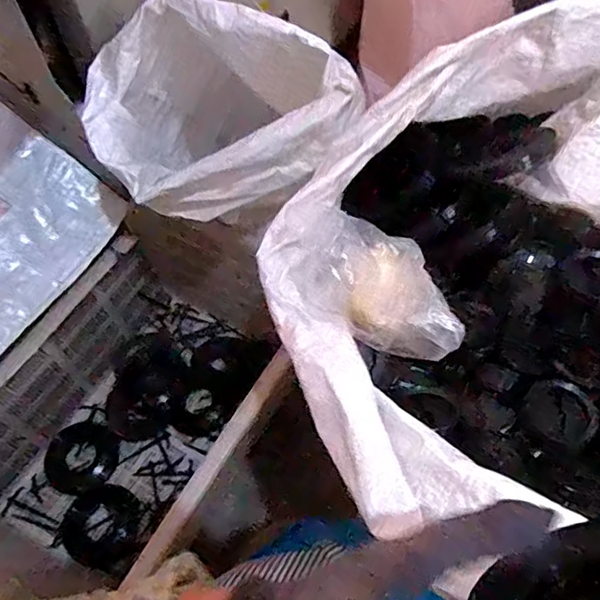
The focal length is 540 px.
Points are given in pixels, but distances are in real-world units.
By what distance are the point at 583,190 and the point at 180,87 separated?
0.65 m

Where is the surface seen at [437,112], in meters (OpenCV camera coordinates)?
(0.164, -0.223, 0.652)

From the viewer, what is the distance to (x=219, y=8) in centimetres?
71.3

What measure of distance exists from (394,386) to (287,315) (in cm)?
13.6

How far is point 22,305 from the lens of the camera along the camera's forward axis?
33.91 inches

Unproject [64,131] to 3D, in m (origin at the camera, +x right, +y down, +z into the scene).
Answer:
(-0.395, -0.283, 0.915)

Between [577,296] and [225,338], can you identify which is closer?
[577,296]

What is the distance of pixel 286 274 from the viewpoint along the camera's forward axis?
56.4cm

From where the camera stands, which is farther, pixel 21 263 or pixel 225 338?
pixel 225 338

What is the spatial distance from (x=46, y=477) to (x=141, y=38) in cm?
74.5

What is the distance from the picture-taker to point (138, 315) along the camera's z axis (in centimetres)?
105.7

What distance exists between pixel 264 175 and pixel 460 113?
0.852ft

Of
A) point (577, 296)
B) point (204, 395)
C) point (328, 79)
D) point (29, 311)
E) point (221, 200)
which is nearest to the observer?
point (577, 296)

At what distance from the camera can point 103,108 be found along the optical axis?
778 mm

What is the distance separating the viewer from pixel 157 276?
1054 mm

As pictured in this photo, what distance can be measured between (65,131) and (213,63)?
27.5cm

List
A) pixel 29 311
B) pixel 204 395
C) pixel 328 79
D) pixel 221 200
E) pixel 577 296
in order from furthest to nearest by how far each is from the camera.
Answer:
pixel 204 395, pixel 29 311, pixel 221 200, pixel 328 79, pixel 577 296

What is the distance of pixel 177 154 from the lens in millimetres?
1015

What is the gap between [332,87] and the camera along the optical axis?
0.70 m

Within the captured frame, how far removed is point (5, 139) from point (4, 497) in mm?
602

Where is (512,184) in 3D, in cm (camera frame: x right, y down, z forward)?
(23.2, -12.6, 59.4)

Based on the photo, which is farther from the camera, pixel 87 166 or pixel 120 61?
pixel 87 166

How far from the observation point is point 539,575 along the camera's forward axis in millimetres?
310
